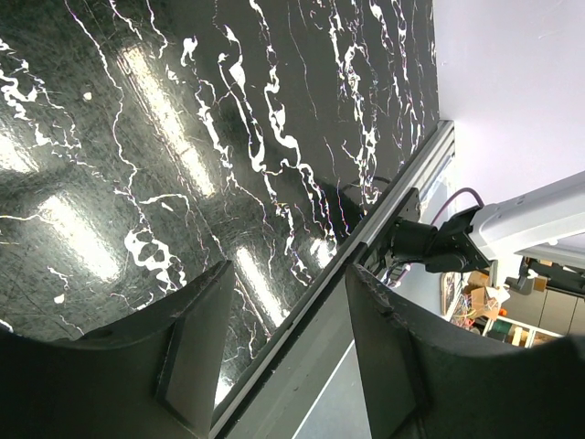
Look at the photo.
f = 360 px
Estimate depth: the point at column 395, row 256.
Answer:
22.0 inches
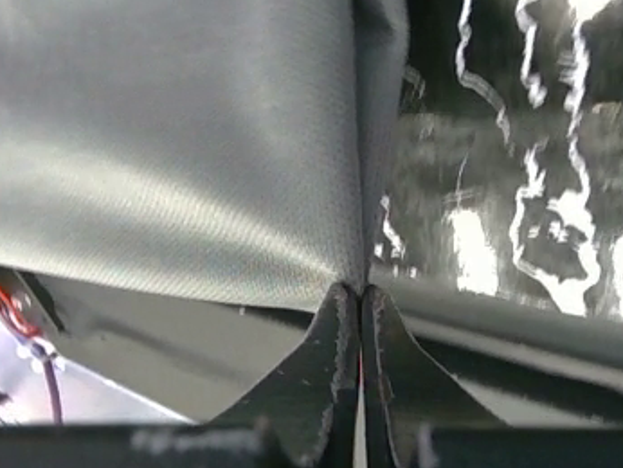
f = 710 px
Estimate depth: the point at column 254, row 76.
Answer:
6.5 inches
